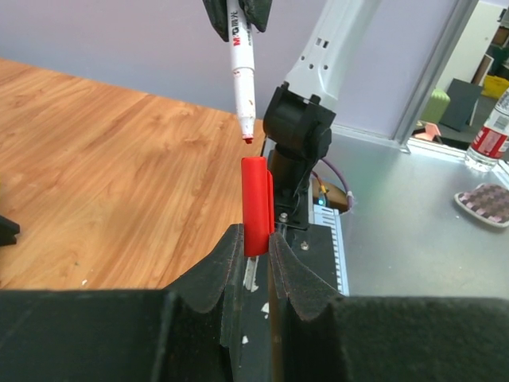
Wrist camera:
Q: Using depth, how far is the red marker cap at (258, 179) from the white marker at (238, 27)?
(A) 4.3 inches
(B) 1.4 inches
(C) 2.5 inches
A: C
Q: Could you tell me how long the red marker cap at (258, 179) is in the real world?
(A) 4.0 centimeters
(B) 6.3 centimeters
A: A
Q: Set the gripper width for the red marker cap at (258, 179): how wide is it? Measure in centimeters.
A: 1.2 centimeters
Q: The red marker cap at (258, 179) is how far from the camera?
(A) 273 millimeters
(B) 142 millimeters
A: B
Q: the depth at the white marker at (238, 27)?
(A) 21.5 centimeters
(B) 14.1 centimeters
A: B
